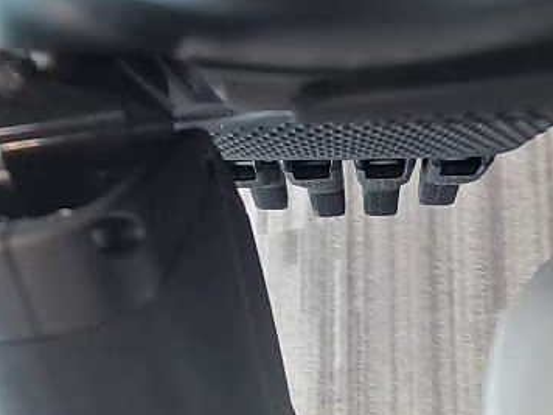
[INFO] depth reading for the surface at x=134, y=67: 5 centimetres.
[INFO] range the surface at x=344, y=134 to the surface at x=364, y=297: 65 centimetres.
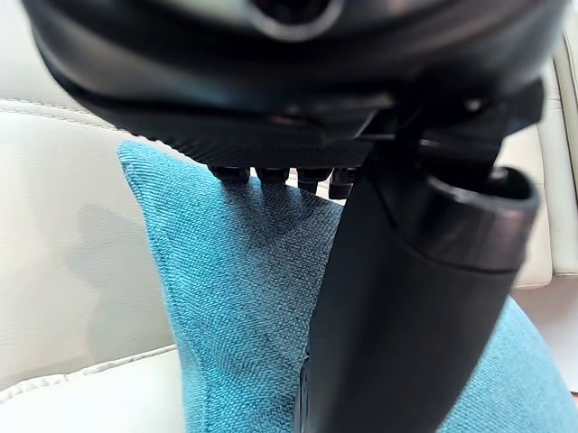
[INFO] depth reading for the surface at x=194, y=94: 5 centimetres.
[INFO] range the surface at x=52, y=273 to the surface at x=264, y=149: 19 centimetres.
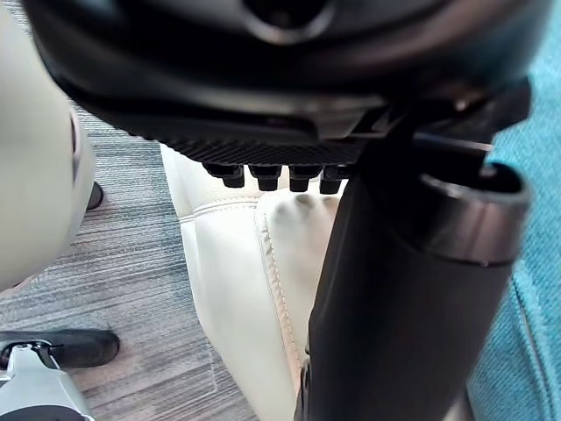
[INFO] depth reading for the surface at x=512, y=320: 11 centimetres.
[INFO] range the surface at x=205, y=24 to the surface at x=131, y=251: 57 centimetres.
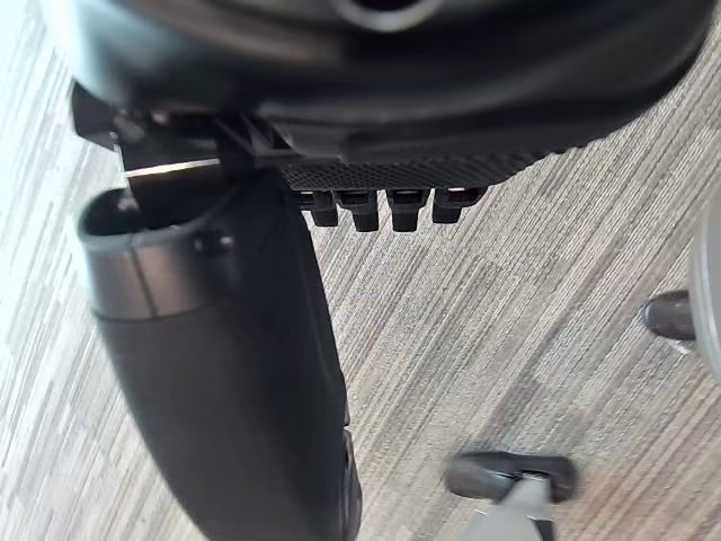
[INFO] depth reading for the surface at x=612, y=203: 51 centimetres.
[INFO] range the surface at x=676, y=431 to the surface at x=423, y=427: 36 centimetres.
